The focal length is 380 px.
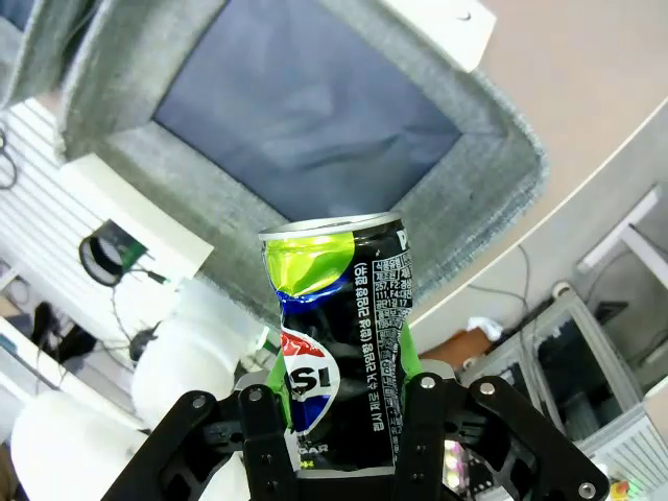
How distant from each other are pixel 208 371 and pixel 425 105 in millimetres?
327

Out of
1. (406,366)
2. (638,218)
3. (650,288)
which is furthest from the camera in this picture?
(650,288)

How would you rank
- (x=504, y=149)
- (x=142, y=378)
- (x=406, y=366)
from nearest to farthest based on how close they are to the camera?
(x=406, y=366), (x=504, y=149), (x=142, y=378)

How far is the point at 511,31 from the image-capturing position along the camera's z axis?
0.775 ft

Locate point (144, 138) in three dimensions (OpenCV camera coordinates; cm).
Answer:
(-16.5, -10.4, 29.0)

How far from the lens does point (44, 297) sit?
2.042 ft

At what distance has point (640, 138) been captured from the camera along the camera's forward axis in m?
0.970

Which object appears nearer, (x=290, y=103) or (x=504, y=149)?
(x=504, y=149)

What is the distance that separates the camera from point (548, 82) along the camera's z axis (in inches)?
9.97

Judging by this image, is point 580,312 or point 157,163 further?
point 580,312

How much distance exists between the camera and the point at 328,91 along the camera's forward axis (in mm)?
274

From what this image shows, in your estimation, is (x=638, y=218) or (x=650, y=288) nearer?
(x=638, y=218)

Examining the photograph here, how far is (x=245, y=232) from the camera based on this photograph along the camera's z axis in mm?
321

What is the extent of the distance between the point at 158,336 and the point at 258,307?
191 millimetres

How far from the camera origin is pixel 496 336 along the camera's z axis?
142.4 centimetres

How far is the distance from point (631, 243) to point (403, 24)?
54.67 inches

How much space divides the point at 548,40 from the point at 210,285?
327 mm

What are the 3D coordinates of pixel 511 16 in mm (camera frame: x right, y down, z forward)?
(139, -189, 229)

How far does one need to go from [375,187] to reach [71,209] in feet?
1.660

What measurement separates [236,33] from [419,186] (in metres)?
0.193

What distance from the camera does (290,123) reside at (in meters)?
0.290

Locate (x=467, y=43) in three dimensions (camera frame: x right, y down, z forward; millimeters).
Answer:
(68, -109, 163)

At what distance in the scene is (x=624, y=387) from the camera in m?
0.890
